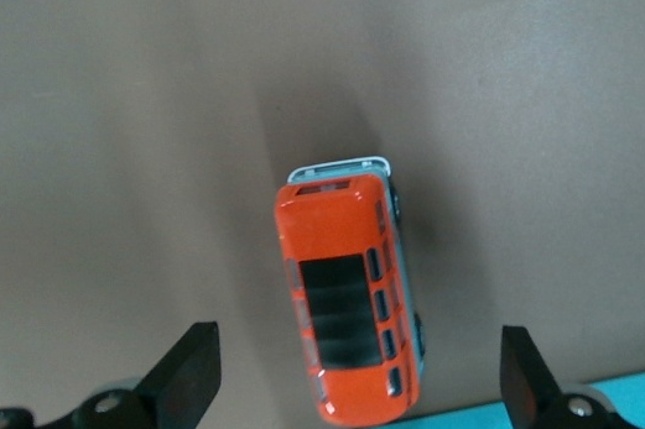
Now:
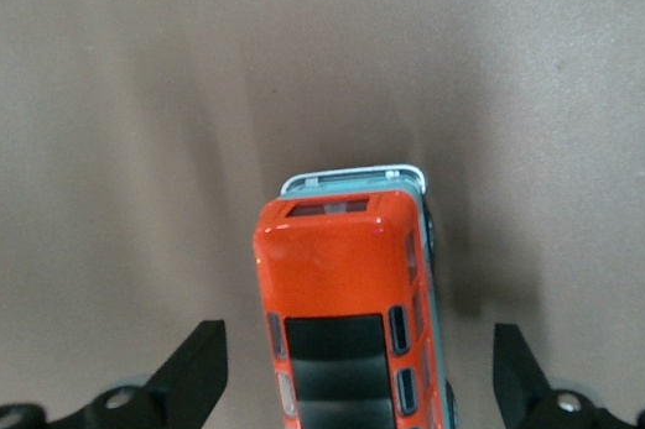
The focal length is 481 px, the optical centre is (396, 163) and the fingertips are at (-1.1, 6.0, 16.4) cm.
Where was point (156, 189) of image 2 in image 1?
[193, 184]
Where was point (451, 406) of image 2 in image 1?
[418, 327]
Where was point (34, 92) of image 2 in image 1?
[96, 119]
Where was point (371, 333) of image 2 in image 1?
[356, 267]
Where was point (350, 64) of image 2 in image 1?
[332, 87]
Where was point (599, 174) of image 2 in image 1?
[513, 155]
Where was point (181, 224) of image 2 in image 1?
[213, 208]
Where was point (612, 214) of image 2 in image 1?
[524, 182]
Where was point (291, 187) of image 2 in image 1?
[295, 176]
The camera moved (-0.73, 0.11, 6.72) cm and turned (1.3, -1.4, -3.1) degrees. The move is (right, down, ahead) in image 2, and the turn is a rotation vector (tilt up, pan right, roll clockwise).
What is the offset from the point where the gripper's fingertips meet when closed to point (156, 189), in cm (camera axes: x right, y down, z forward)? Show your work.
In image 1: (193, 184)
Lens distortion: small
Without the rotation = (193, 184) rotated by (-1.3, 1.4, 3.1) degrees = (205, 184)
Disparity in x = 205 - 156 = 49 px
Pixels from centre = 205 - 396 = -191 px
Depth = (focal length * move right - pixels from centre * move ahead) / disparity = (481 * (-0.73) - (-191) * 6.72) / 49 = (-351.13 - (-1283.52)) / 49 = 932.39 / 49 = 19.0 cm
Right of the camera = (x - centre x) * depth / focal length = (156 - 396) * 19.0 / 481 = -9.5 cm
Down from the camera = (y - centre y) * depth / focal length = (189 - 163) * 19.0 / 481 = 1.0 cm
Offset = (right, down, depth) - fingertips = (-9.5, 1.0, 19.0) - (-1.1, 6.0, 16.4) = (-8.4, -5.0, 2.6) cm
Between the fingers? no
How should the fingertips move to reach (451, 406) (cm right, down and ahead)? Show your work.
In image 1: (418, 327)
Lens distortion: small
Without the rotation = (418, 327) rotated by (-1.3, 1.4, 3.1) degrees = (421, 341)
Disparity in y = 341 - 406 = -65 px
Pixels from centre = 341 - 163 = 178 px
Depth = (focal length * move down - pixels from centre * move ahead) / disparity = (481 * 0.11 - 178 * 6.72) / (-65) = (52.91 - 1196.16) / (-65) = -1143.25 / (-65) = 17.6 cm
Right of the camera = (x - centre x) * depth / focal length = (451 - 396) * 17.6 / 481 = 2.0 cm
Down from the camera = (y - centre y) * depth / focal length = (406 - 163) * 17.6 / 481 = 8.9 cm
Offset = (right, down, depth) - fingertips = (2.0, 8.9, 17.6) - (-1.1, 6.0, 16.4) = (3.1, 2.9, 1.2) cm
Between the fingers? no
